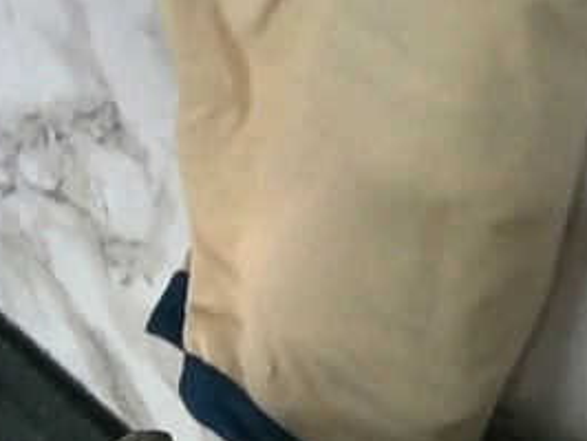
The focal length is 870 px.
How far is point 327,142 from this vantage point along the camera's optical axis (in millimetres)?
119

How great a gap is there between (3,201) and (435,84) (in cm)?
24.7

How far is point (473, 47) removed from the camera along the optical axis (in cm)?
9.8

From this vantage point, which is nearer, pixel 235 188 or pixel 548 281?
pixel 548 281

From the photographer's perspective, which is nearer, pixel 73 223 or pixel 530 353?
pixel 530 353

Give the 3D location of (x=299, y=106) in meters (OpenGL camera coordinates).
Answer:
(0.001, 0.015, -0.124)

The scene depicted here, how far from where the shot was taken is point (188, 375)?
166 millimetres

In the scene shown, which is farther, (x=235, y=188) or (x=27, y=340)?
(x=27, y=340)

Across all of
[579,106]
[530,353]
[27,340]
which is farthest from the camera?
[27,340]

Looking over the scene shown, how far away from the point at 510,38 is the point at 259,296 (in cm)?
6.3

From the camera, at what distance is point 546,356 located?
0.130 metres

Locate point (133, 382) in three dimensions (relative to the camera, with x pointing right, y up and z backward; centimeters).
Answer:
(-5.1, -5.2, -27.6)

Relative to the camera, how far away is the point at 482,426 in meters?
0.132

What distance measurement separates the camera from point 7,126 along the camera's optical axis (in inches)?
11.37

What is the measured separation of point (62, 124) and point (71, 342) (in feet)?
0.305

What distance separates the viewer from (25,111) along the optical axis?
272 millimetres

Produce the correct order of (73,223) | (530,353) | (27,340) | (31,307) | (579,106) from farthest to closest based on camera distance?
(27,340)
(31,307)
(73,223)
(530,353)
(579,106)

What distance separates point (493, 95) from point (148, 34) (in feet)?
0.379

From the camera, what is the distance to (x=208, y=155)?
0.146 metres

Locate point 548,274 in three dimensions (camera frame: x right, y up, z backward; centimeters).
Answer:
(3.5, -0.7, -11.8)

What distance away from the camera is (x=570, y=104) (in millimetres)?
100

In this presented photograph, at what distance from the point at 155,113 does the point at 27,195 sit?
0.350 feet
